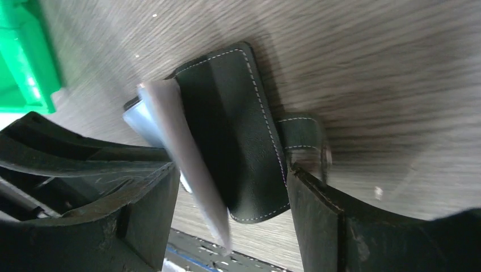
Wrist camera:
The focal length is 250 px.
Prompt: Looking at this frame, should the TCP go left to align with the green two-compartment bin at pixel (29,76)?
Response: Yes.

Prompt: Would the gripper still be short of the green two-compartment bin after advancing 4.3 in in the direction it points?
Response: Yes.

